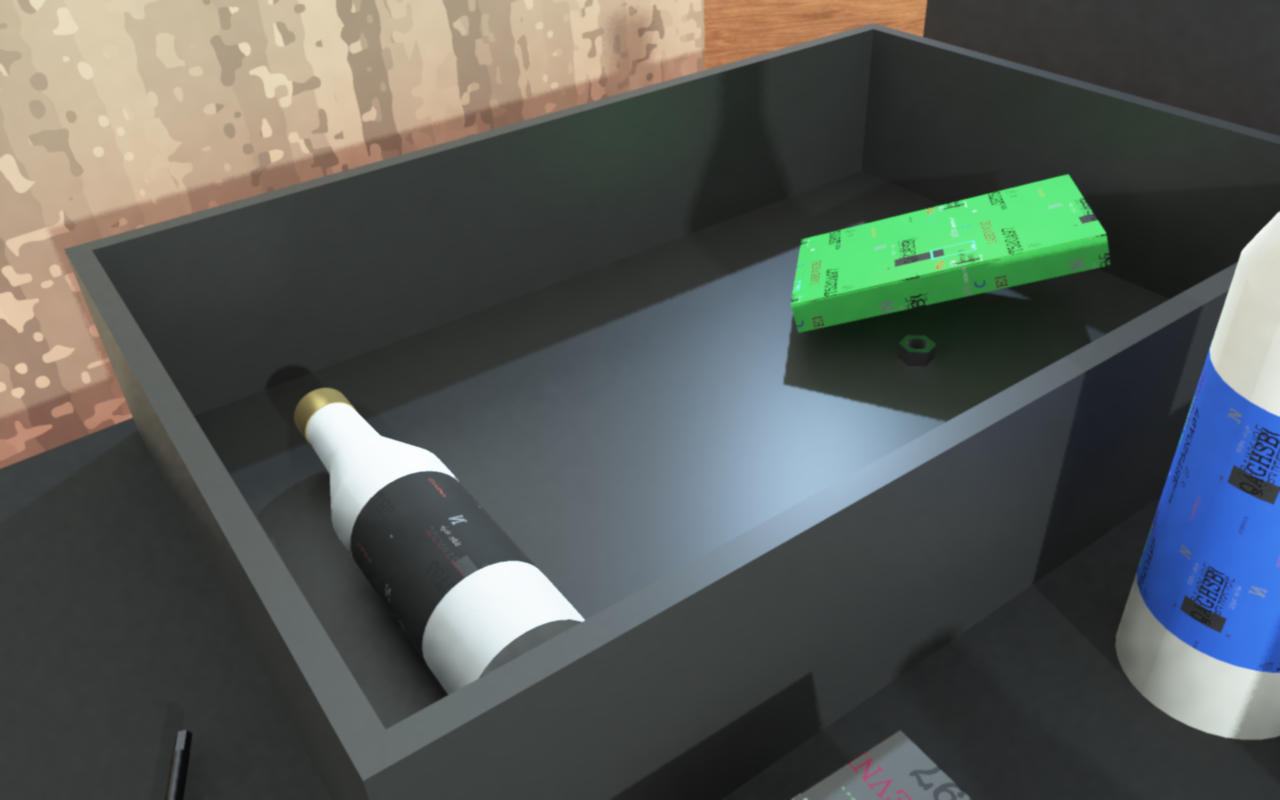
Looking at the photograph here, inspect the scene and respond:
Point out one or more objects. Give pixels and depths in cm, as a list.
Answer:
- nut (916,350): 62.4 cm
- book (947,253): 62.0 cm

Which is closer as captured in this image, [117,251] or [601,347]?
[117,251]

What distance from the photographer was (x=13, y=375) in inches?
29.45

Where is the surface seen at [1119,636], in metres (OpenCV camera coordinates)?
(0.207, 0.102, 0.445)

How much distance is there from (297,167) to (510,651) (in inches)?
21.81

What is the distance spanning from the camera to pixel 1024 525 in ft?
1.463

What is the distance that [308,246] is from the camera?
0.612 m

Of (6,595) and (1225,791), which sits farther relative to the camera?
(6,595)

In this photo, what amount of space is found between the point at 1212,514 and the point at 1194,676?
7.6cm

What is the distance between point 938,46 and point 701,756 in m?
0.584

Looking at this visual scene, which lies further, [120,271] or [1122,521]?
[120,271]

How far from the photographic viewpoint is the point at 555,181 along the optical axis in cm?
69.4

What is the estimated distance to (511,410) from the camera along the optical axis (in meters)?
0.609

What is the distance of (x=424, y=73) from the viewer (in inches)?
33.31

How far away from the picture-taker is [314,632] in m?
0.317

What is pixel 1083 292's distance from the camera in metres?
0.691

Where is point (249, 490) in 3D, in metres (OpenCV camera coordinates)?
(-0.212, 0.049, 0.559)

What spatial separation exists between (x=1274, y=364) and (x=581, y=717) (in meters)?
0.247
